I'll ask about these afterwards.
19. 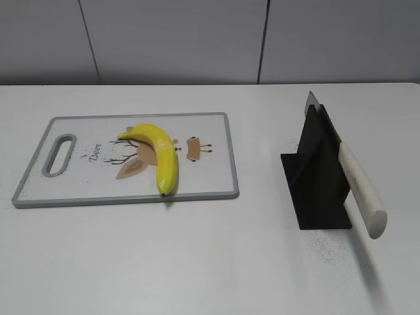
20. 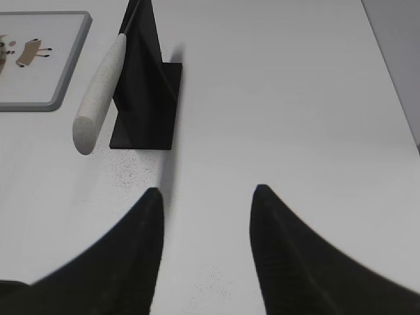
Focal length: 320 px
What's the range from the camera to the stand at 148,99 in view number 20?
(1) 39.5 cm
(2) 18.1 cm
1
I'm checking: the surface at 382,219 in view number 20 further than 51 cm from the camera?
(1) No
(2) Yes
1
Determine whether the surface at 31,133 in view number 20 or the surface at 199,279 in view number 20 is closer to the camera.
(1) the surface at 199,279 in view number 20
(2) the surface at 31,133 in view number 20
1
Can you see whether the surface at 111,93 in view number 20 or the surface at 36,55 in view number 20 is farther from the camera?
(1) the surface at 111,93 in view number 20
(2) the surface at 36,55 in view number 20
2
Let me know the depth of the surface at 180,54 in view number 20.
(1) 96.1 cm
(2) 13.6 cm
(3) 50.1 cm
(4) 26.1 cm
3
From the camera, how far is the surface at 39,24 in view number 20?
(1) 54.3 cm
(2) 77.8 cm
1
